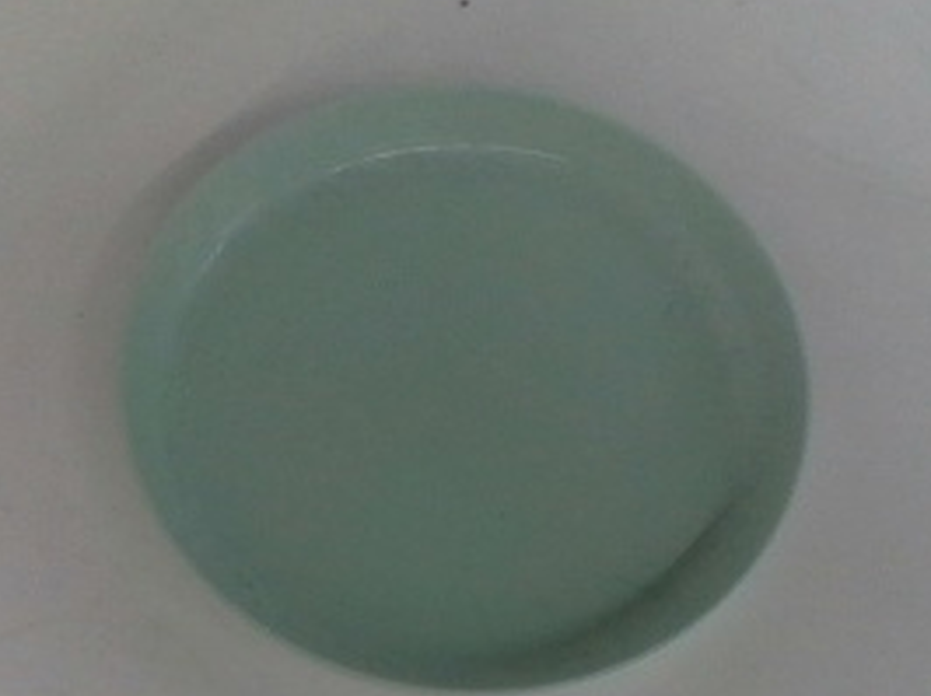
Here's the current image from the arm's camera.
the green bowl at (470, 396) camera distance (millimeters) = 440
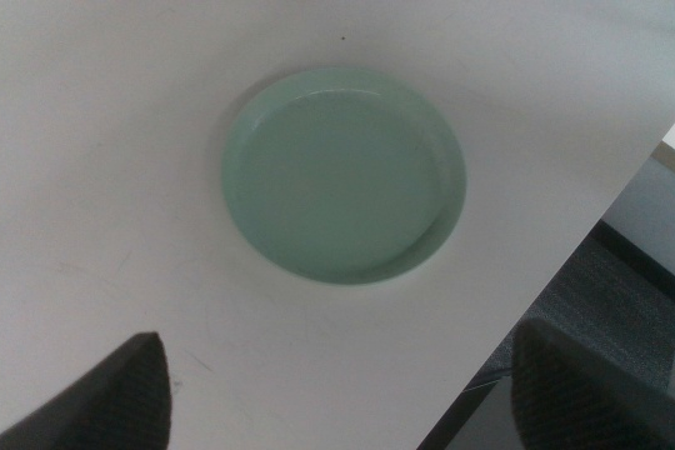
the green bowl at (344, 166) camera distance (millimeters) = 446
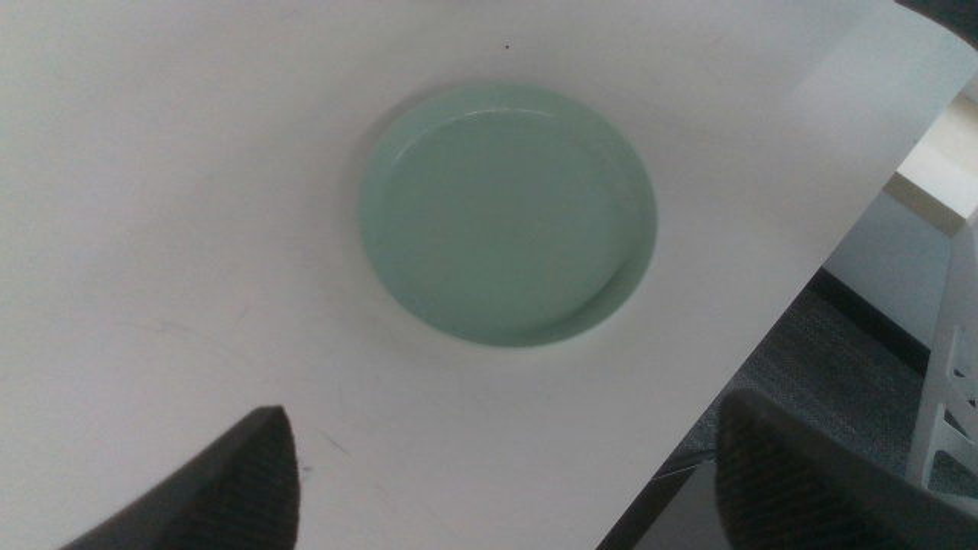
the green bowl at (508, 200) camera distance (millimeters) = 446
